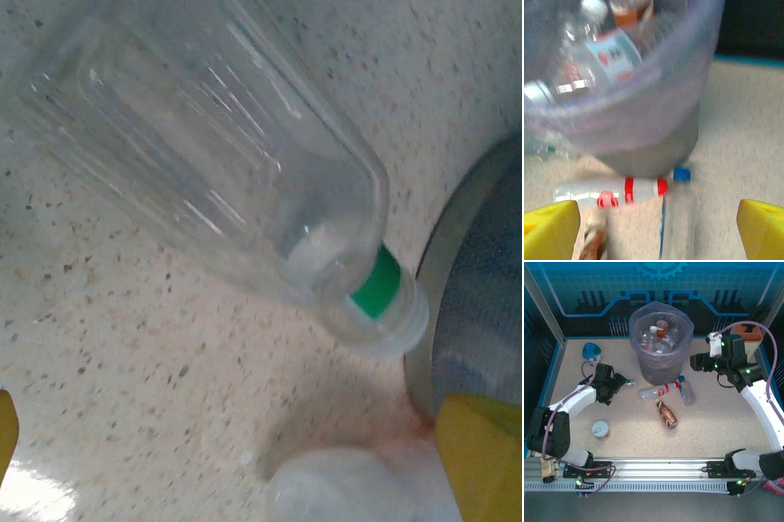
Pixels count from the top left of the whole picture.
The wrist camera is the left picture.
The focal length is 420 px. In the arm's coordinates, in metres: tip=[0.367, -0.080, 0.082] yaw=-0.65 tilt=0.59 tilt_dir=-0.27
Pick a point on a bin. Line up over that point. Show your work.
Bin: at (501, 283)
Spot straight below the gripper: (119, 311)
Error right in the image ≈ 0.168 m
Error up in the image ≈ -0.006 m, ignoring height (the point only appears above the landing spot because of the viewpoint)
Image right, in the arm's axes = (cos(yaw), sin(yaw)) = (cos(-0.65), sin(-0.65)) = (0.796, -0.605)
Image up, in the arm's axes = (-sin(yaw), cos(yaw)) = (0.605, 0.796)
Move = error right × image right + error up × image up = 0.168 × (0.796, -0.605) + (-0.006) × (0.605, 0.796) = (0.130, -0.106) m
New position = tip + move = (0.367, -0.080) + (0.130, -0.106) = (0.497, -0.186) m
Length of the move = √(0.130² + (-0.106)²) = 0.168 m
Already lined up (within 0.02 m)? 0.168 ≥ 0.02, so no
